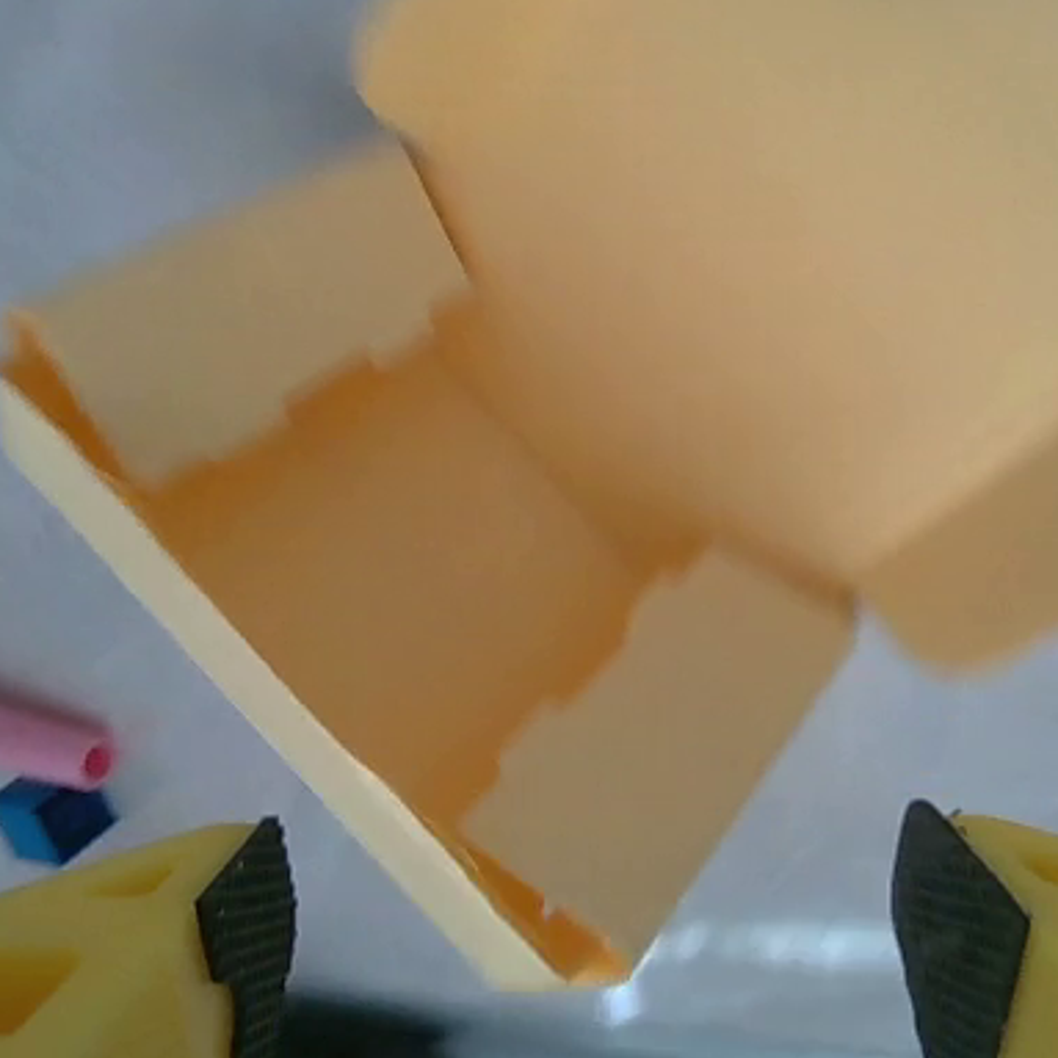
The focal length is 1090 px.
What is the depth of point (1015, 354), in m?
0.212
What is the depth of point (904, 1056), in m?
0.305
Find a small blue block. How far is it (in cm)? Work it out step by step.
Pixel: (45, 821)
Endpoints: (10, 841), (86, 790)
Size in the image = √((86 - 10)² + (841 - 790)²) = 92 px
Real size ≈ 3.7 cm
Distance = focal length × real size / size in the image = 1090 × 3.7 / 92 = 43.8 cm
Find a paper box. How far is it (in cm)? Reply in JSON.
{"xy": [874, 150], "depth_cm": 21.0}
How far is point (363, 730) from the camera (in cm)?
19.9
